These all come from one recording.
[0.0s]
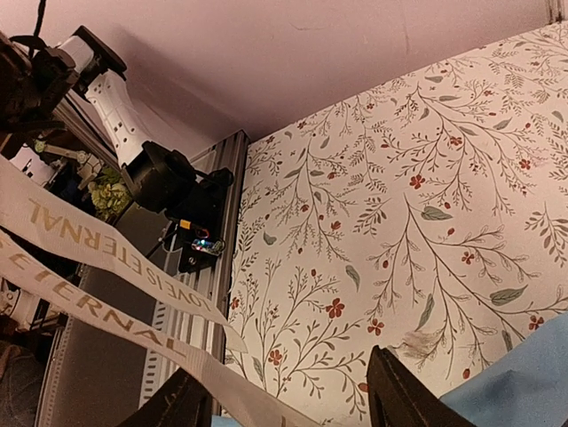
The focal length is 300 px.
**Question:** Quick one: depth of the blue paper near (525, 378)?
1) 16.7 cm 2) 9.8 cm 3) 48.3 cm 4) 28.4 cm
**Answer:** 2

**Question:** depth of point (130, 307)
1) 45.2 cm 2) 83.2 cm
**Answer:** 1

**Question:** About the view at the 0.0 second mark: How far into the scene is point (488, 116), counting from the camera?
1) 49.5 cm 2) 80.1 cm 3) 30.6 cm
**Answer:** 3

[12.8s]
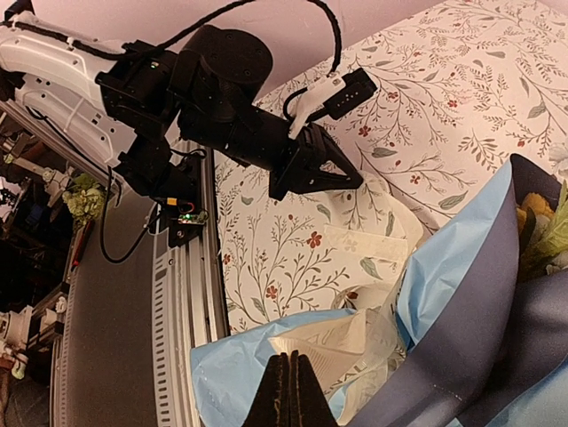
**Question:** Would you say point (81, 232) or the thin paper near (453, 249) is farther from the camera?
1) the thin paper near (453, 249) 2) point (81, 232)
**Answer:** 2

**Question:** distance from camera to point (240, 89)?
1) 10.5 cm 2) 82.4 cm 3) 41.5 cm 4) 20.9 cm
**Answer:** 4

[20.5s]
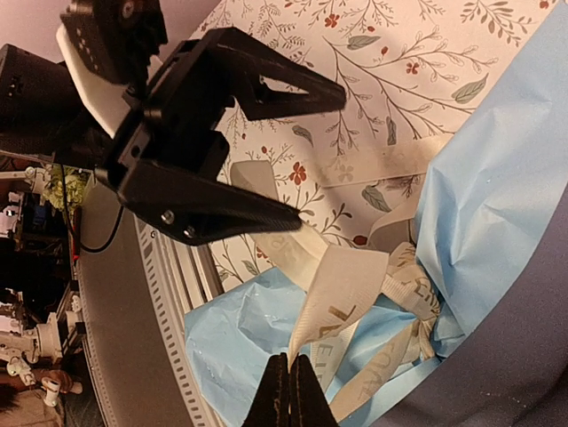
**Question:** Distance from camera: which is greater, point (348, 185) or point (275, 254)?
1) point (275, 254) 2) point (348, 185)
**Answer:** 2

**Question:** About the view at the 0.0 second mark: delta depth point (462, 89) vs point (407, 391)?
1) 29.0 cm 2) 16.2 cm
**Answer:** 1

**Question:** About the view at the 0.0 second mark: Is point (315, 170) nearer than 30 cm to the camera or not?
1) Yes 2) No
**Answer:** 2

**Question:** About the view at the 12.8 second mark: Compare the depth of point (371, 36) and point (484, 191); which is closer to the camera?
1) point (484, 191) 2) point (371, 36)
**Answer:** 1

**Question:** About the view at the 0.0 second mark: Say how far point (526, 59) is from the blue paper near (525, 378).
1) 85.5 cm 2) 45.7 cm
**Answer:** 2

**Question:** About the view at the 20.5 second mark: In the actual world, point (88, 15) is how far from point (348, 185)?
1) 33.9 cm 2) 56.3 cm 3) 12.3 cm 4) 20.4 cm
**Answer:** 4

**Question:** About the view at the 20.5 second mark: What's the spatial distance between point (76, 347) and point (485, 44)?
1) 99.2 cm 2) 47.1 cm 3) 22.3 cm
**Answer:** 1

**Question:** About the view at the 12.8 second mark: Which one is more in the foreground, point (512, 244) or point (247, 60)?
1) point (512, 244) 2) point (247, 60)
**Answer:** 1

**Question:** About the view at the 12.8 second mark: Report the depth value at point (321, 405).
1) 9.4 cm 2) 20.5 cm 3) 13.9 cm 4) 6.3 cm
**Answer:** 4

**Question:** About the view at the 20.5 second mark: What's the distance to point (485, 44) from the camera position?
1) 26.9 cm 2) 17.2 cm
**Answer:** 2

